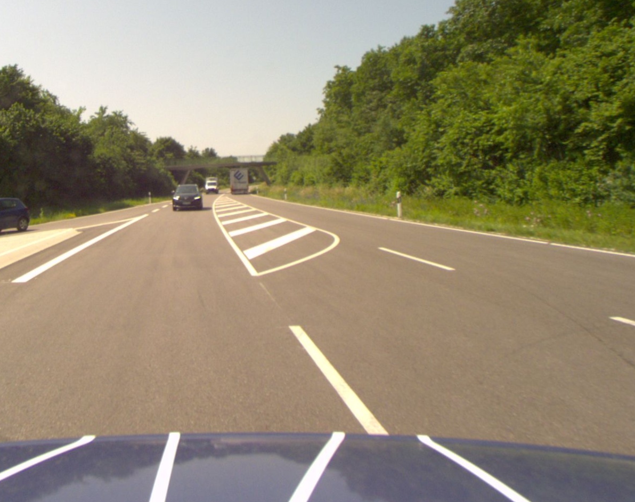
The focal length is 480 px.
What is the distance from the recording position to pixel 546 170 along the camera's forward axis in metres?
20.3

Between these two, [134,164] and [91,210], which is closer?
[91,210]

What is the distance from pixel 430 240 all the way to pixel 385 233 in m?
2.00

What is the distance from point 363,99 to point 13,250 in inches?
2353

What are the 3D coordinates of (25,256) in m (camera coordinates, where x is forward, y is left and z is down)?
(10.42, 7.02, 0.25)

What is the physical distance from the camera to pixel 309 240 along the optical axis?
14443 mm

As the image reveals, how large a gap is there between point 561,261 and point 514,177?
11.8 m

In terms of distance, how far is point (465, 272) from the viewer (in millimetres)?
9974

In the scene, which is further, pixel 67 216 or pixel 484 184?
pixel 67 216

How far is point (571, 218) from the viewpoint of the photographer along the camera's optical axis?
658 inches

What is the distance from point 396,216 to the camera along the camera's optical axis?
76.1ft

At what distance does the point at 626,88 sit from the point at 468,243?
29.5 ft

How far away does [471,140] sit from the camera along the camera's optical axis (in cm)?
2407

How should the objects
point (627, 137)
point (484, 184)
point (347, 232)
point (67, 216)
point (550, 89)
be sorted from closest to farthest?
point (347, 232)
point (627, 137)
point (550, 89)
point (484, 184)
point (67, 216)

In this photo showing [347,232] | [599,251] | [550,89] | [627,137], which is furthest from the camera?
[550,89]

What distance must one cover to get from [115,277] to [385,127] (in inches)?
1694

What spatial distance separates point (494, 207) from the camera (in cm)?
2049

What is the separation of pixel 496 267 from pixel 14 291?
869 centimetres

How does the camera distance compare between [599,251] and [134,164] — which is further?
[134,164]

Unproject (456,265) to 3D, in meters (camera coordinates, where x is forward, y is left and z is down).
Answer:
(10.54, -2.43, 0.21)

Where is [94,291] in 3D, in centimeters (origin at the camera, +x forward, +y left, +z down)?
(730, 360, 71)

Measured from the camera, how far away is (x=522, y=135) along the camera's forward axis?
2113 centimetres

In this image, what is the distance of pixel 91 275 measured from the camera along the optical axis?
8547 mm
